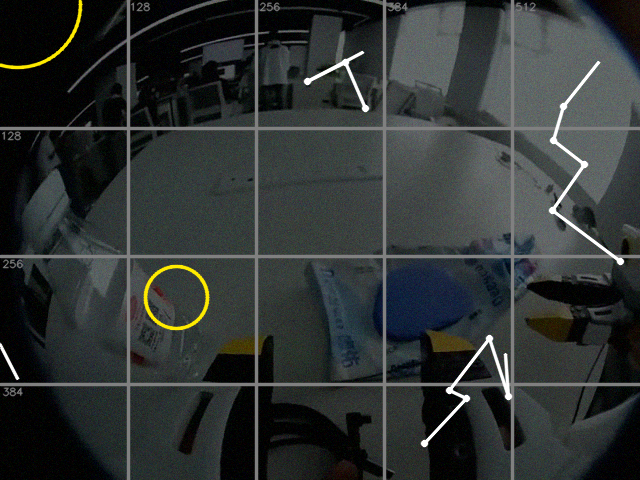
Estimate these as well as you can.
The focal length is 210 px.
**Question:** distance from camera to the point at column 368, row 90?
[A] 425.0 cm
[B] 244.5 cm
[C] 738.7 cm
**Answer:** B

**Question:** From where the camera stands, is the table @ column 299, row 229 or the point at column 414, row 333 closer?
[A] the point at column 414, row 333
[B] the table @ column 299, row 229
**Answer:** A

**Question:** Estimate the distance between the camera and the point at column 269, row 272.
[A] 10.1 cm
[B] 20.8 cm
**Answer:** B

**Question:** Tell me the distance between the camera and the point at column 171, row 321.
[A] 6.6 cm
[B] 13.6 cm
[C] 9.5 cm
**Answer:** C

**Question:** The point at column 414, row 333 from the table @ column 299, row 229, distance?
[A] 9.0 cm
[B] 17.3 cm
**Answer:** B

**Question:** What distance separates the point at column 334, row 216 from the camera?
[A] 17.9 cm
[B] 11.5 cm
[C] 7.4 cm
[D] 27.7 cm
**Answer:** D

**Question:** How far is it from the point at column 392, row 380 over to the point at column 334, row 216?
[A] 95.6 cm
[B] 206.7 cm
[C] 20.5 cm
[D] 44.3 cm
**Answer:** C

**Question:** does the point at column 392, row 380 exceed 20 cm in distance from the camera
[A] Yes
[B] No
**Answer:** B

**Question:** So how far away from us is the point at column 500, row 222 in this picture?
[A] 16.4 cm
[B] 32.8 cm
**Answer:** B

